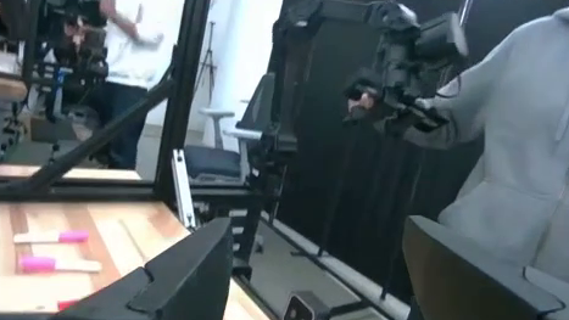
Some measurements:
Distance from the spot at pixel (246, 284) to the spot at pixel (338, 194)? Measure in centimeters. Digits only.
206.7

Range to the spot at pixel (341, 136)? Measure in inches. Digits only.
100.5

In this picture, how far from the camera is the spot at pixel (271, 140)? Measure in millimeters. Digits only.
899

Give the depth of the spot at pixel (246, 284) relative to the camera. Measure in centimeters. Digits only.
54.4

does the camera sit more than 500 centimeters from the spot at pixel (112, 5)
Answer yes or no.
no

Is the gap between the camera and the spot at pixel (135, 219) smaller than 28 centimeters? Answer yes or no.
no

